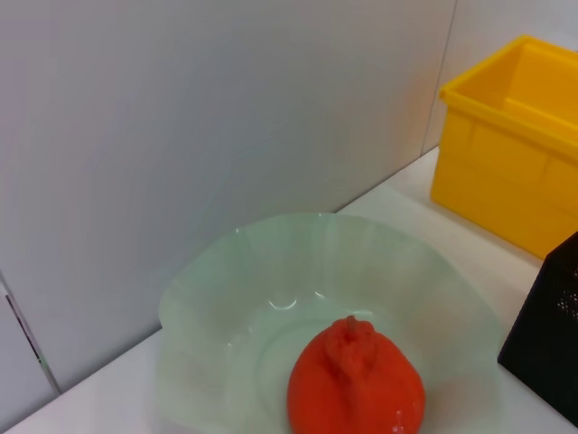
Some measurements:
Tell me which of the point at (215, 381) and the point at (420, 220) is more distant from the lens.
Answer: the point at (420, 220)
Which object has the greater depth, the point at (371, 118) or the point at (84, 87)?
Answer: the point at (371, 118)
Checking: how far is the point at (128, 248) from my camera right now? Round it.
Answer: 35 cm
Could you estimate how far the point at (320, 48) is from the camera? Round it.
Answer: 38 cm
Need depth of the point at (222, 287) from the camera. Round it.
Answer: 40 cm
